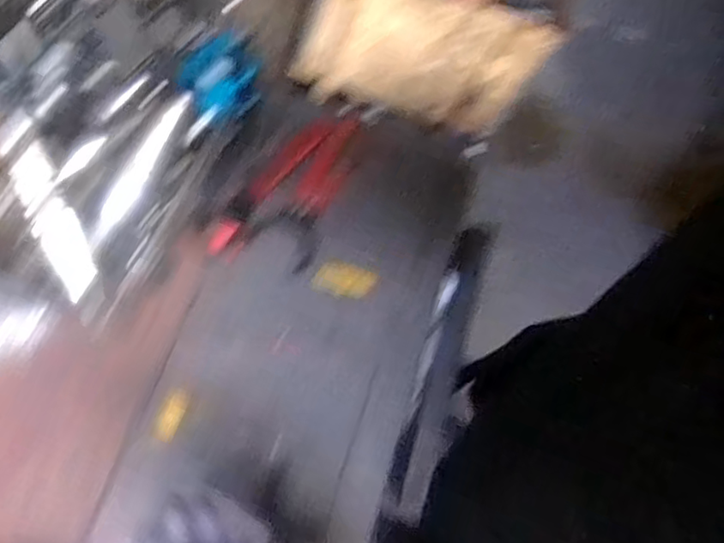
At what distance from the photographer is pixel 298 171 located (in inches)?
25.47

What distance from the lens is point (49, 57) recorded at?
58.2 cm

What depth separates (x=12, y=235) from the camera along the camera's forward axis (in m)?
0.557

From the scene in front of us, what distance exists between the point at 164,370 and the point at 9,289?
164mm

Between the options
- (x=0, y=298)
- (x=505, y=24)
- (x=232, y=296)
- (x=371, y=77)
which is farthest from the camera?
(x=371, y=77)

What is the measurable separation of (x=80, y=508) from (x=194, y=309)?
0.198m

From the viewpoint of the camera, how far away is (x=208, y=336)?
0.606 m

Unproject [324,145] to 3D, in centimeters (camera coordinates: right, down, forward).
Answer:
(-4.1, -13.7, 65.0)

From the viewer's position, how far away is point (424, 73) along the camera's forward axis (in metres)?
1.362

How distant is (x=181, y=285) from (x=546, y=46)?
3.254 ft

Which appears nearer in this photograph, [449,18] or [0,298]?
[0,298]

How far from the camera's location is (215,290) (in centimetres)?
61.4

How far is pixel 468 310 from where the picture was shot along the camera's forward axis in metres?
0.707

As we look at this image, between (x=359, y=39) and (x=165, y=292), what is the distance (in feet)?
2.954

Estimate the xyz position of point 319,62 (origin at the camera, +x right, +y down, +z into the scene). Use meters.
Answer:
(-0.098, -0.483, 1.359)

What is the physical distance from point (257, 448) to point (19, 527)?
0.702ft

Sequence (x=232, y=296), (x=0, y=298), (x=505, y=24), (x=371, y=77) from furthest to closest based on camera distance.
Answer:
(x=371, y=77) → (x=505, y=24) → (x=232, y=296) → (x=0, y=298)

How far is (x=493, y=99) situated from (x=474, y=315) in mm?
844

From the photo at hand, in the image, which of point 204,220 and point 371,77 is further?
point 371,77

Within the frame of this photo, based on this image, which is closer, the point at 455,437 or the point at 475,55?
the point at 455,437

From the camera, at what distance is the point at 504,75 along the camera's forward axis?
1343 mm

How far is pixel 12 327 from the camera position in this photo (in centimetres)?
54.0

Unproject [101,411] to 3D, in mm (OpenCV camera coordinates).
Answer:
(-241, 129, 557)
